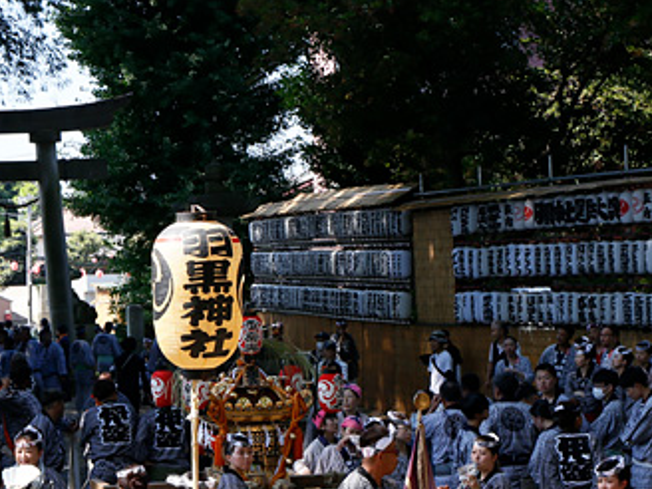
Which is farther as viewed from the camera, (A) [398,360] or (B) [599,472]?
(A) [398,360]

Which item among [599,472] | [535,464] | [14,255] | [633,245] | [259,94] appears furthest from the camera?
[14,255]

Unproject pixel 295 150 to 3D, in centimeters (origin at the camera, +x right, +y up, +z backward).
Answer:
(-76, 230, -3074)

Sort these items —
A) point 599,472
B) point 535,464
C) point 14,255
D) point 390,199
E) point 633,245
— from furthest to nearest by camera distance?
point 14,255 > point 390,199 > point 633,245 > point 535,464 > point 599,472

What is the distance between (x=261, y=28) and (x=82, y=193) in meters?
11.6

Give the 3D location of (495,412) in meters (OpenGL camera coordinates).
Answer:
(1.66, -1.65, -12.37)

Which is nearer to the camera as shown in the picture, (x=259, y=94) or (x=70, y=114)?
(x=70, y=114)

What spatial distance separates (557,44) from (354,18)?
395 cm

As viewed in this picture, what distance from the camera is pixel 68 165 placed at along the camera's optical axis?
91.6 ft

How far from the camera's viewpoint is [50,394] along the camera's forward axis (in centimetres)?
1171

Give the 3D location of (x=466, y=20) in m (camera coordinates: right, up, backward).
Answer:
(2.52, 4.04, -23.17)

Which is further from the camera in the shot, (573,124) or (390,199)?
(573,124)

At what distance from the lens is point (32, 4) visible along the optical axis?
2021 cm

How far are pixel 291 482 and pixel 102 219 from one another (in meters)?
22.0

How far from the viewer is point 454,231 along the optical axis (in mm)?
19784

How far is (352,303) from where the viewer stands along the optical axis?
77.1ft

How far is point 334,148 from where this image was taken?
28.7 m

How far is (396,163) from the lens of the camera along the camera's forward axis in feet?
93.0

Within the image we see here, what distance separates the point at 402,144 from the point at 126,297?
12748 millimetres

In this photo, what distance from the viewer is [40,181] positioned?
27305 millimetres

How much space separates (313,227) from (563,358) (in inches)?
360

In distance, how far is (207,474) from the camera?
914cm

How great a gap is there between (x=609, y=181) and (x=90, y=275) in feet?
171
